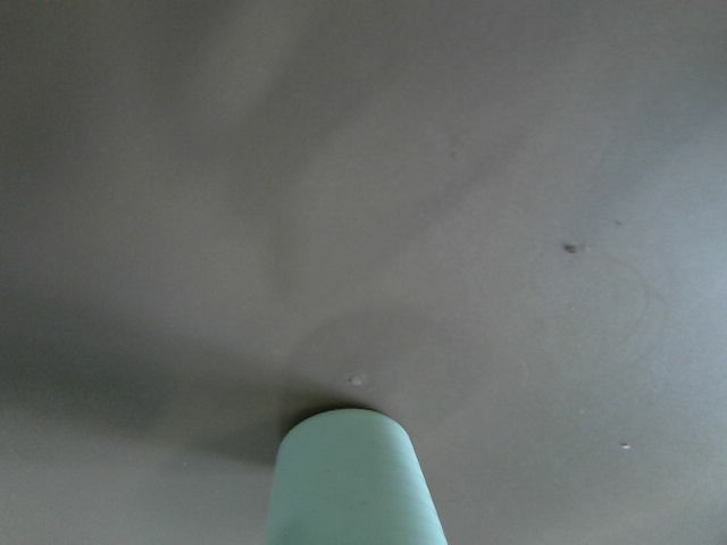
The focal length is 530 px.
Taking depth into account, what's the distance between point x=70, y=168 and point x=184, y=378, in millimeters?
86 millimeters
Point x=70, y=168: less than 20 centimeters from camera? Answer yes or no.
yes
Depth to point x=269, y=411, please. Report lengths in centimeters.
The depth is 20.8 centimeters.
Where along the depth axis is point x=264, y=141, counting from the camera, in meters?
Approximately 0.138 meters.
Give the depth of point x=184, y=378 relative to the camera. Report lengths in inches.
About 7.5 inches from the camera.
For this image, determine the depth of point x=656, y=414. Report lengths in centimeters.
Roughly 23.5 centimeters from the viewpoint.
